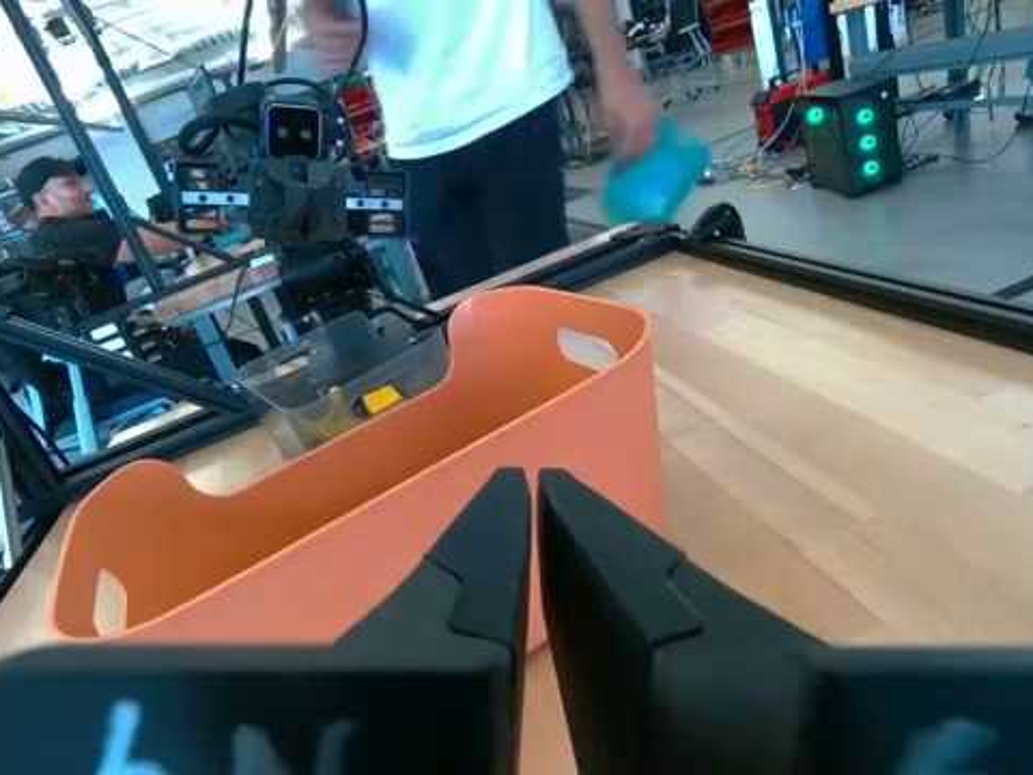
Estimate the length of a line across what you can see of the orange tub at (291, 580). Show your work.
Real span ≈ 25.3 cm
Edges: (57, 580), (653, 387)
Apparent span = sqrt((653 - 57)^2 + (580 - 387)^2) = 626 px
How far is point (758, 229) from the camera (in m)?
3.412
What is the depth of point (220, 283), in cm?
194.0
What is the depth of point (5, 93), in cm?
438.2
